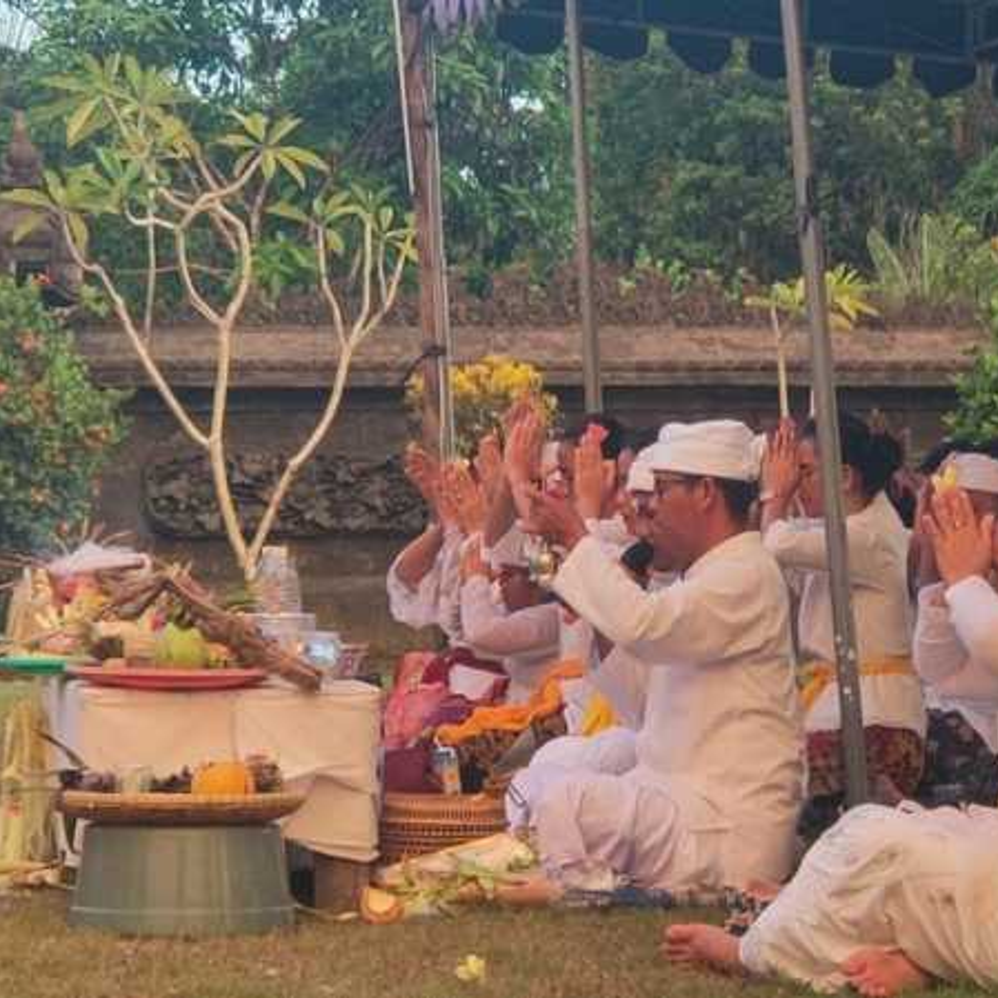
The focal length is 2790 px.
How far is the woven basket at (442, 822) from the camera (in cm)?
821.9
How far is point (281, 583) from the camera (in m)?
10.074
